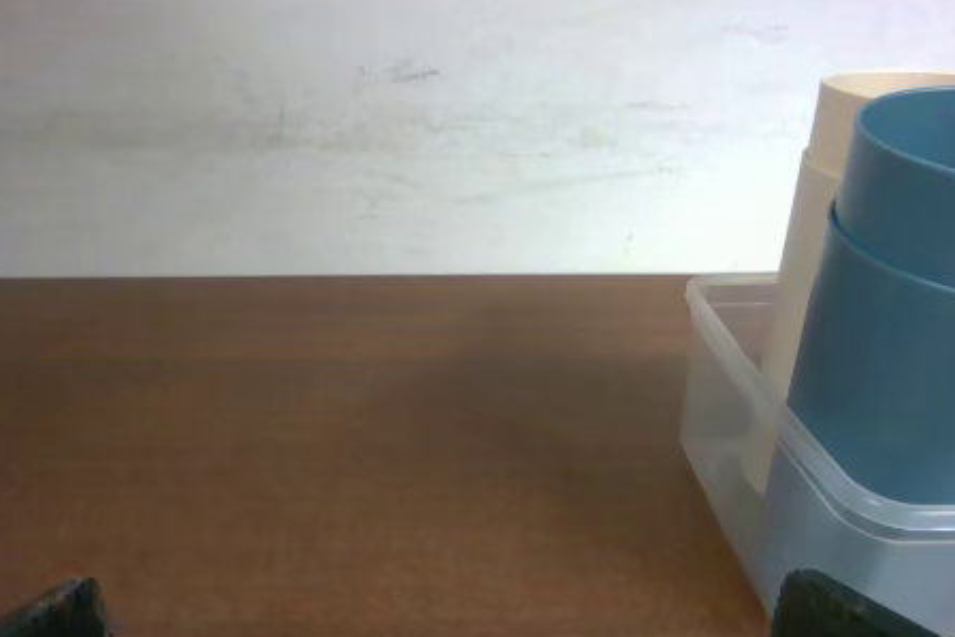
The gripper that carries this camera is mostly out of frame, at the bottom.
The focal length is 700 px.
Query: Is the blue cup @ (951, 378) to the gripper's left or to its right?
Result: Right.
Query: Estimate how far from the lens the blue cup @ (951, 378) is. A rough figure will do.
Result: 19 cm.
